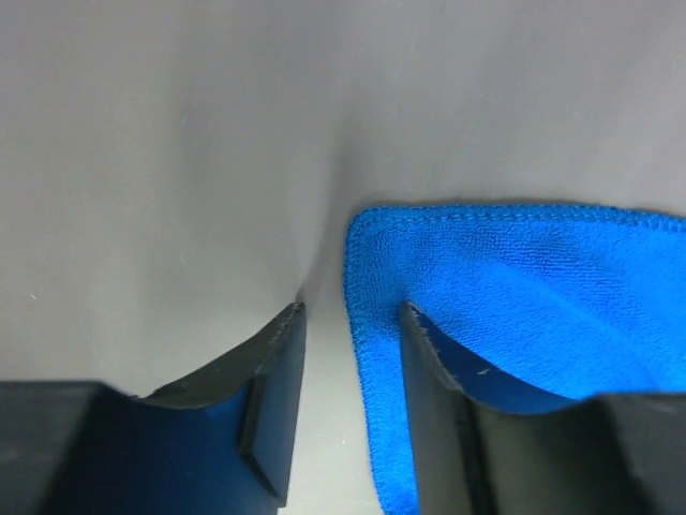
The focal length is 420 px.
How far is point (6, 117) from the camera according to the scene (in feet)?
0.37

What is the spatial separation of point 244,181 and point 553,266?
10.9cm

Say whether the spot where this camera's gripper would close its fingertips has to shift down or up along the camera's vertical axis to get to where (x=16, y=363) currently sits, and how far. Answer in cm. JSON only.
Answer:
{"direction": "down", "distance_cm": 1.9}

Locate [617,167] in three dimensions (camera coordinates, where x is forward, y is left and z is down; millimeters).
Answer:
(136, -88, -30)

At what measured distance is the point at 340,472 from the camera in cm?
19.5

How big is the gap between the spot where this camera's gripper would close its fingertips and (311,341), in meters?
0.02

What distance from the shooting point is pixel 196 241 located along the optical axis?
0.14 m

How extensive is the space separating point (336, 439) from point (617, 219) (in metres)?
0.14

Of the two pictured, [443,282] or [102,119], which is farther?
[443,282]

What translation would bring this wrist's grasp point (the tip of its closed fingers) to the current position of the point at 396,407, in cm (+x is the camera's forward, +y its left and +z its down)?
(2.6, -1.9, 4.3)

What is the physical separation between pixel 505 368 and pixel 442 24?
4.92 inches

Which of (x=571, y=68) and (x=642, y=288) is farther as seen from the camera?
(x=642, y=288)

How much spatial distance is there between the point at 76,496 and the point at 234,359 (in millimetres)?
58

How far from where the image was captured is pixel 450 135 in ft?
0.41

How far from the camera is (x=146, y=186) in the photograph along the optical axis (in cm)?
12.5

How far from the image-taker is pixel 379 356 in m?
0.16

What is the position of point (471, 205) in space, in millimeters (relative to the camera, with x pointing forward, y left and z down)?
(136, -40, -17)

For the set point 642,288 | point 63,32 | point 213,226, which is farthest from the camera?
point 642,288

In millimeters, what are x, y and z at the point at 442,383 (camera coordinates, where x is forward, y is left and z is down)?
(78, -18, 24)

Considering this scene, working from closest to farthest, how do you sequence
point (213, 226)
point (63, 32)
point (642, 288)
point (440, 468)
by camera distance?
point (440, 468)
point (63, 32)
point (213, 226)
point (642, 288)

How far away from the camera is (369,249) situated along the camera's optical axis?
0.461 ft

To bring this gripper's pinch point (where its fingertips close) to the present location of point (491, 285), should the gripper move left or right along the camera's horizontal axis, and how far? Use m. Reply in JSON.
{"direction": "right", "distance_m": 0.050}

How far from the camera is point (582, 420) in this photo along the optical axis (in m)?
0.04

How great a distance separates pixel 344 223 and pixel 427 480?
7.7 centimetres

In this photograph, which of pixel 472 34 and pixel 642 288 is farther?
pixel 642 288

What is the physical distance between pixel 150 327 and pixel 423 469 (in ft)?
0.35

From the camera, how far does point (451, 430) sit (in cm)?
6.8
